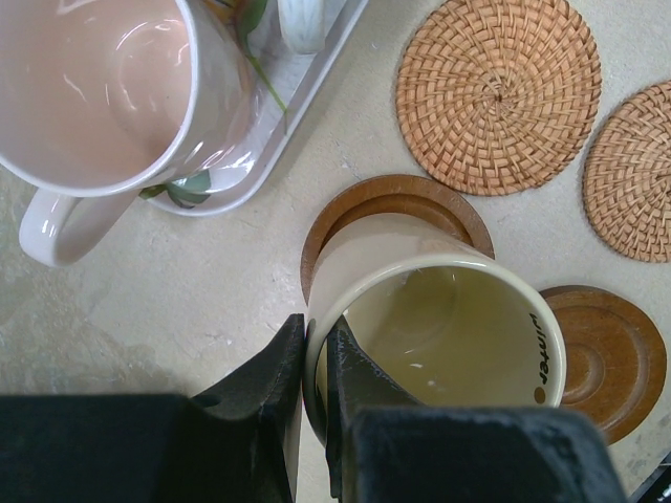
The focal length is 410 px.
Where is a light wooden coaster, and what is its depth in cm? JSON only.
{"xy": [499, 84], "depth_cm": 21.4}
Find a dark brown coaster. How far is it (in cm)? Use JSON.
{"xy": [615, 351], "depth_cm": 24.1}
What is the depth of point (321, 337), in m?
0.116
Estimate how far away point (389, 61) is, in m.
0.215
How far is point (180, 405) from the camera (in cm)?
3.4
